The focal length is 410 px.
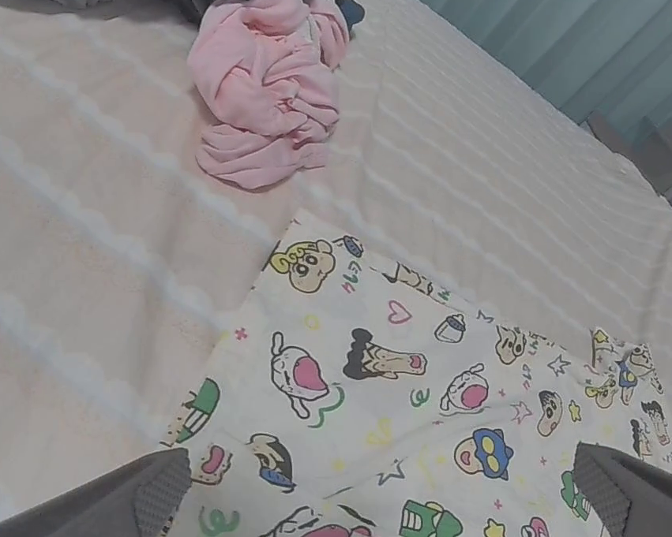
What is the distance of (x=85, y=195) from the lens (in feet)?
0.821

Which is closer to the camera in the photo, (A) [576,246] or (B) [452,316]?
(B) [452,316]

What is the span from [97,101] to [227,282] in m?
0.191

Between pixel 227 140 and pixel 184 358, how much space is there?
0.170m

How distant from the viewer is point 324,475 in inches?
8.28

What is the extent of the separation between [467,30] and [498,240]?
3.962 feet

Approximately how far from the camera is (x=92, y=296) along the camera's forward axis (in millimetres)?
221

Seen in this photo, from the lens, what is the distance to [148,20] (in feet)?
1.259

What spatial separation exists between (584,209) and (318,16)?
2.039 ft

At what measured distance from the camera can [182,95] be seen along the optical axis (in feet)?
1.133

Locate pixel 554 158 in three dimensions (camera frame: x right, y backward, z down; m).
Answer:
(0.484, -0.814, -0.246)

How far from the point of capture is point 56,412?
0.586ft

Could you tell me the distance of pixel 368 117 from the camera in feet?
1.529

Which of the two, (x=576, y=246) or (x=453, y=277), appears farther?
(x=576, y=246)

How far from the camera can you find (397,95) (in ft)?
1.859

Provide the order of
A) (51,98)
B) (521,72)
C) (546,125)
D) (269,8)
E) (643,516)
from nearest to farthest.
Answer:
(643,516)
(51,98)
(269,8)
(546,125)
(521,72)

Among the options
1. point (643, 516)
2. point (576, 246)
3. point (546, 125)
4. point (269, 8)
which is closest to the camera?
point (643, 516)

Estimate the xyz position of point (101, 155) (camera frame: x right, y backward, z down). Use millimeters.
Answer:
(-172, -272, -80)

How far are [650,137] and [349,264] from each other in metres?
1.746

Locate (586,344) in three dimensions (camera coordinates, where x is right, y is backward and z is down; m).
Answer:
(0.298, -0.433, 0.094)

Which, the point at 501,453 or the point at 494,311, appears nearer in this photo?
the point at 501,453

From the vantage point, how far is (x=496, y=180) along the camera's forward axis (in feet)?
1.871

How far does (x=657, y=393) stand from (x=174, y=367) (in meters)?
0.569
